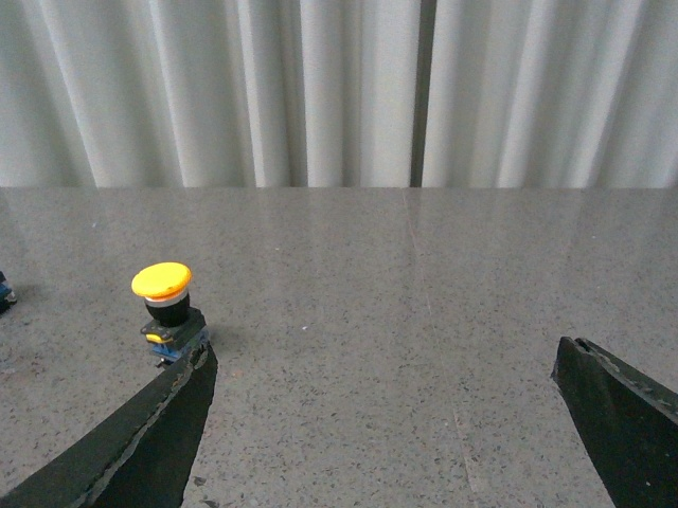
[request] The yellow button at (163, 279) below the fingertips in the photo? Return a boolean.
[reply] False
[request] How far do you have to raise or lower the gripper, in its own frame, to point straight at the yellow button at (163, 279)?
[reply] Down by 3.5 inches
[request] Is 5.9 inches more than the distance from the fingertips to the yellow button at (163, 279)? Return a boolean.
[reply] False
